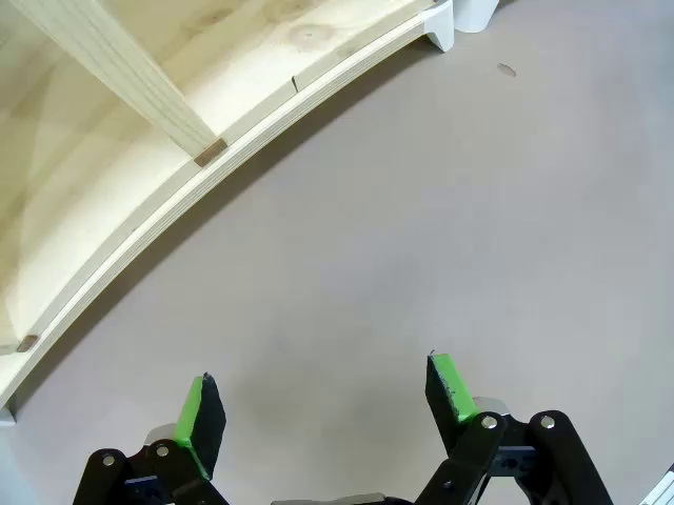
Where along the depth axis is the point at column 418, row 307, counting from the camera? approx. 9.5 inches
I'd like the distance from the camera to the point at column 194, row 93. approx. 7.9 inches
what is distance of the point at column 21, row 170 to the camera approx. 8.4 inches
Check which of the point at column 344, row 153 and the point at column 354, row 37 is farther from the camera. the point at column 344, row 153
